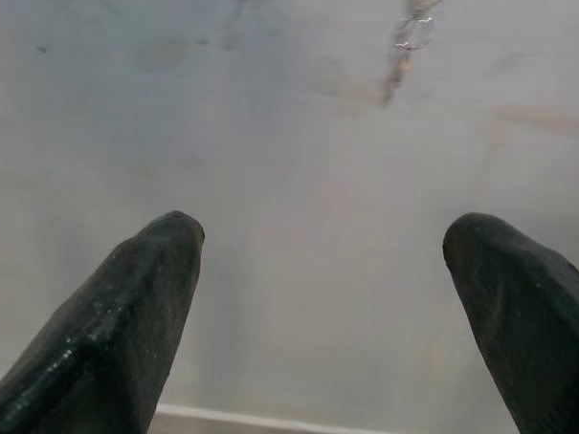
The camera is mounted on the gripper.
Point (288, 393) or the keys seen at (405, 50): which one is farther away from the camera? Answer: point (288, 393)
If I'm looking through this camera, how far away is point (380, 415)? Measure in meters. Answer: 0.871
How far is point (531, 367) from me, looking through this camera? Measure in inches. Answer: 2.7
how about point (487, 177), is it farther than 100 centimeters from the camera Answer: no
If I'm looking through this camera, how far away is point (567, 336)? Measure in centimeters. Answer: 6.1
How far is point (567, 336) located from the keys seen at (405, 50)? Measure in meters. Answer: 0.566
